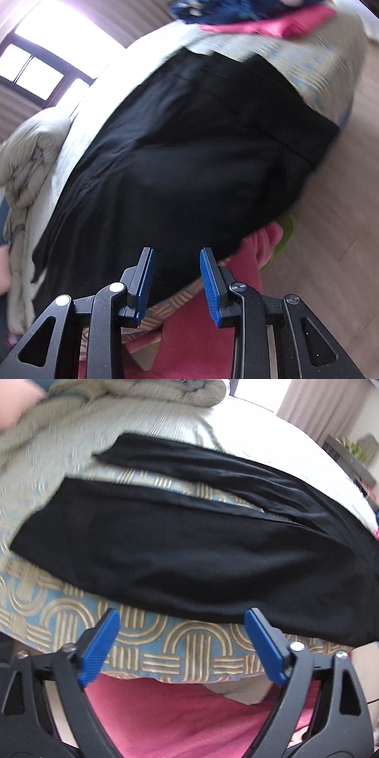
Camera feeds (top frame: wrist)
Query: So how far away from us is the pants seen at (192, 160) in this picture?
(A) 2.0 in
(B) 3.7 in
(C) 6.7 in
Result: (C)
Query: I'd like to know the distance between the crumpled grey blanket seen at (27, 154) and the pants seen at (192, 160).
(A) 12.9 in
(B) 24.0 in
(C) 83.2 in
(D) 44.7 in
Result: (D)
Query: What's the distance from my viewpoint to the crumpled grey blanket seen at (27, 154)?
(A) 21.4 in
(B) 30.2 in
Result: (B)
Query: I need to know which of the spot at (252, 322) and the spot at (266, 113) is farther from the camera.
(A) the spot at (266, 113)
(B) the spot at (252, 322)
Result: (A)
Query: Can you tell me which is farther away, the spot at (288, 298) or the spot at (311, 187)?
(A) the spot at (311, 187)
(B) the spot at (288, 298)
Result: (A)
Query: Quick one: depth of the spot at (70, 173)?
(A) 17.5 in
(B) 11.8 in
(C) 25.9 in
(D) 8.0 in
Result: (A)
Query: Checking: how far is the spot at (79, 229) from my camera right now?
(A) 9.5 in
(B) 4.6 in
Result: (A)
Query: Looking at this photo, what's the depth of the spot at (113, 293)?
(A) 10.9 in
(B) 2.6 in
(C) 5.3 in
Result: (B)
